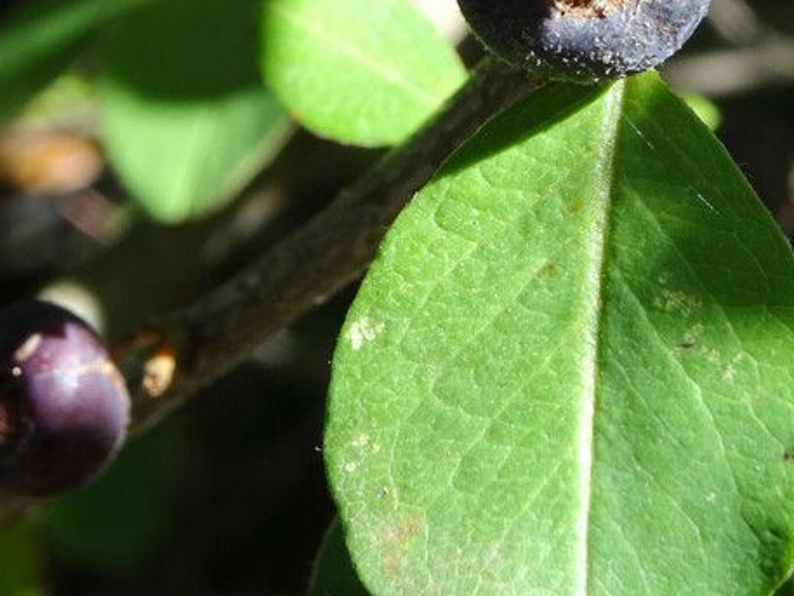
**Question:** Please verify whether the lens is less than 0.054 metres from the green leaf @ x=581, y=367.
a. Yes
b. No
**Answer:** b

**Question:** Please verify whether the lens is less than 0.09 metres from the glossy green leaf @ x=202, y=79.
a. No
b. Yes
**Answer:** a

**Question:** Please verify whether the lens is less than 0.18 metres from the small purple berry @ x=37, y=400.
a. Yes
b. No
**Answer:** a

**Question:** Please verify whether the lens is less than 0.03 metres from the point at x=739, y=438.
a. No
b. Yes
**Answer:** a

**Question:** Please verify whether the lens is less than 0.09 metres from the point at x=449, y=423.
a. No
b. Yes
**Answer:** b

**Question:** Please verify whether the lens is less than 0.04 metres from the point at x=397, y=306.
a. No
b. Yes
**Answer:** a

